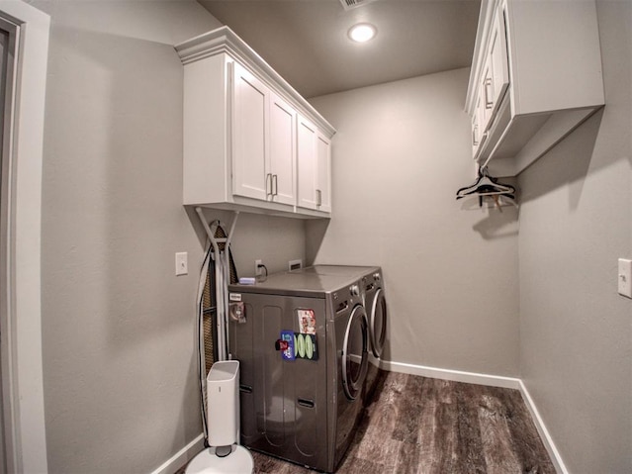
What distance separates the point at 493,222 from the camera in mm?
2380

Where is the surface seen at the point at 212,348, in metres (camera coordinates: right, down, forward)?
(-0.62, 0.67, 1.74)

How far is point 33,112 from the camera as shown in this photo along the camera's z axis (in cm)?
102

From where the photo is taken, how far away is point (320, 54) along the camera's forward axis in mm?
2270

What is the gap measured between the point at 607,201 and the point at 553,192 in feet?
1.92

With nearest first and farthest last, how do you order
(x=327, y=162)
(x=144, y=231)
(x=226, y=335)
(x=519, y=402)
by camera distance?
(x=144, y=231) < (x=226, y=335) < (x=519, y=402) < (x=327, y=162)

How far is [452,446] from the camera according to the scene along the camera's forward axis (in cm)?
170

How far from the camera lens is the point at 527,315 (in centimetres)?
209

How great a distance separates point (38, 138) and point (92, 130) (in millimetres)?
213

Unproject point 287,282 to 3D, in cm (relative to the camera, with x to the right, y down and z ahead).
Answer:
(-18, 29, 185)

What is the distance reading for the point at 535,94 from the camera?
3.66 ft

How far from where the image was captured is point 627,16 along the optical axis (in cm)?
91

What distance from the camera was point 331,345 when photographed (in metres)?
1.47

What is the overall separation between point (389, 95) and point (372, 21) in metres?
0.86

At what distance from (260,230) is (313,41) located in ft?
4.71

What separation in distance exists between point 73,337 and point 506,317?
2.78 metres

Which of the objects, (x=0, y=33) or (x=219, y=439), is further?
(x=219, y=439)

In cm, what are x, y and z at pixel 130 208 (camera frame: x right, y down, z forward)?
(-86, -13, 135)

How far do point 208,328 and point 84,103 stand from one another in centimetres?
124

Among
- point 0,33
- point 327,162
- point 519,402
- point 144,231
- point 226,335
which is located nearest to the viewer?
point 0,33

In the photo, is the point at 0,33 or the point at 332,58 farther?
the point at 332,58

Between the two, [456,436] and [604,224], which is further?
[456,436]

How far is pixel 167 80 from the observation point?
154 centimetres
